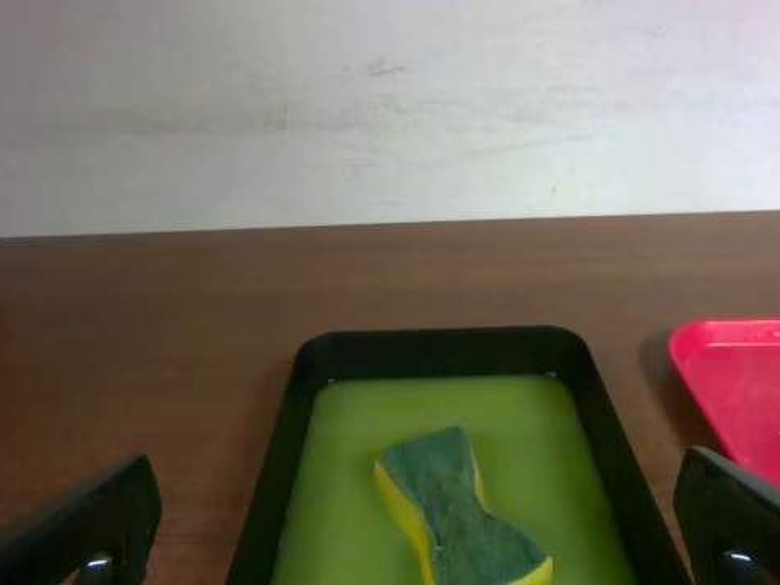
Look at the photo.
| fingertip-to-soft sponge displacement (cm) | 2.4 right, 13.1 down, 8.7 forward |
